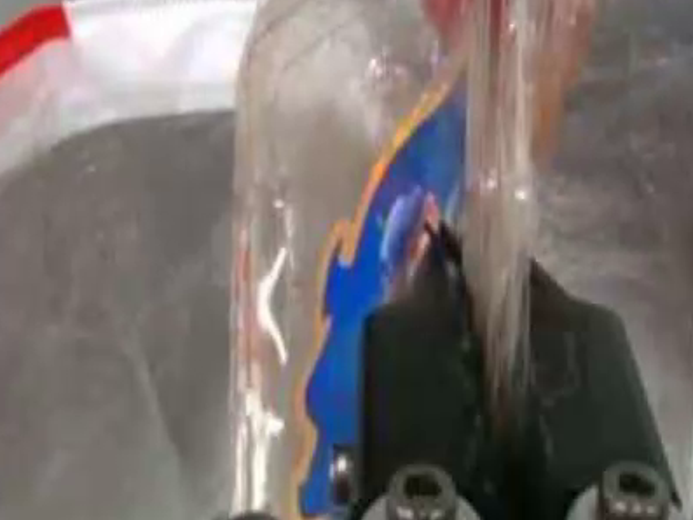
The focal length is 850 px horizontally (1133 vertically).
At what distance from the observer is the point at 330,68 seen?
15.4 cm

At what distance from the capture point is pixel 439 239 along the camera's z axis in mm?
127

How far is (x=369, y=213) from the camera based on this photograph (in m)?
0.141

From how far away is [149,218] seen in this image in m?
0.253

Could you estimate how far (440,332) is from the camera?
114 millimetres

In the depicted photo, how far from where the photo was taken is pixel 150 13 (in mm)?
236

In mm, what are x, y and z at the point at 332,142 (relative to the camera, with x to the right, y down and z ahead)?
(-2, -16, 151)

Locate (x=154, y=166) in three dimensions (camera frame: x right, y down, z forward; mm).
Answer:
(-55, -20, 247)

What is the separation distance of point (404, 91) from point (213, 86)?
112mm

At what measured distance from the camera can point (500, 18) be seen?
0.122 m

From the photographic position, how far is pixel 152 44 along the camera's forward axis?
237 millimetres

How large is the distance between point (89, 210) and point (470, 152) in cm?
15.1

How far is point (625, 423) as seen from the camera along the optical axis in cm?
10.1

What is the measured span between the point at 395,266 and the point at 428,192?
0.010m

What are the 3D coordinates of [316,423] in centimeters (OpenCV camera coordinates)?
(-0.5, 2.1, 14.3)
